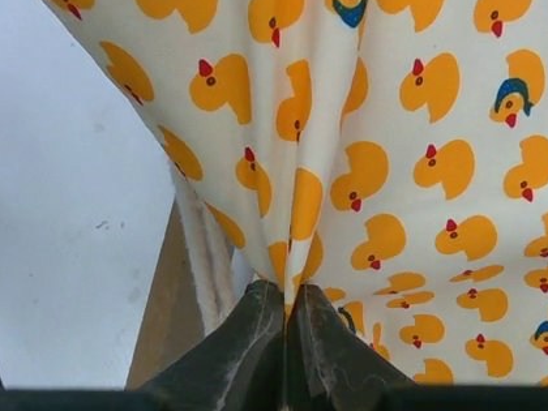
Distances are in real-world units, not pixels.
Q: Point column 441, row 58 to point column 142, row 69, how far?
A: 7.7cm.
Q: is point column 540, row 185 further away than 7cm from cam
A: Yes.
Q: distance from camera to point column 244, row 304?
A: 11.8cm.
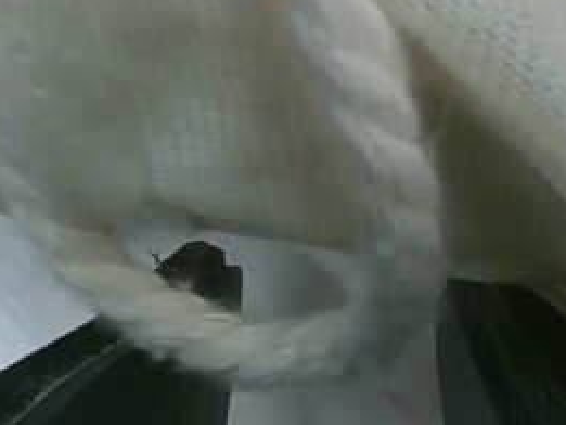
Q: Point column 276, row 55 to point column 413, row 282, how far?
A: 2.1cm.
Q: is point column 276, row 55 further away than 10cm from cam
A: No.
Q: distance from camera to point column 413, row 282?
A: 7.4cm.
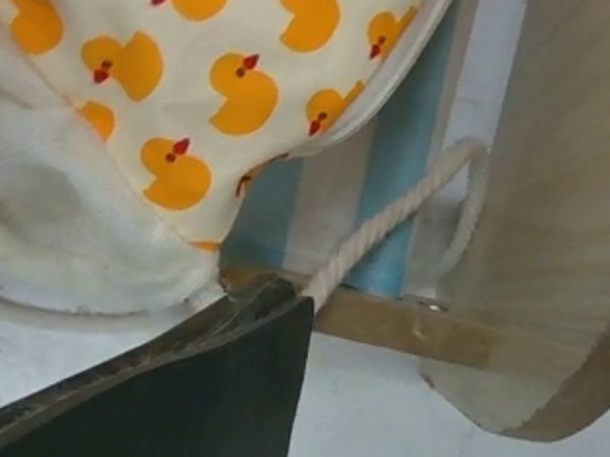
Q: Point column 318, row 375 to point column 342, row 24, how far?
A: 20.1cm.
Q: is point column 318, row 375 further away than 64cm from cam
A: No.
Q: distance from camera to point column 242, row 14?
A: 18.0cm.
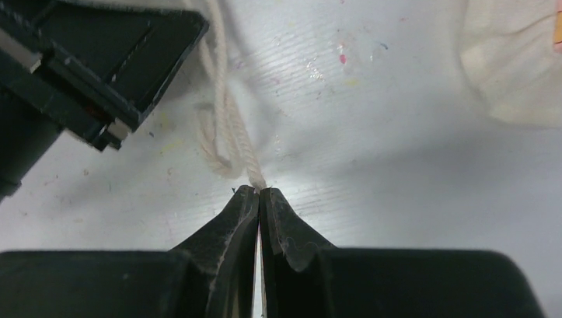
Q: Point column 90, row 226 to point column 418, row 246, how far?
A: 25.8cm.
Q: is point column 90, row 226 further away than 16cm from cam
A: Yes.
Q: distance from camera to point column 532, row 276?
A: 21.8cm.
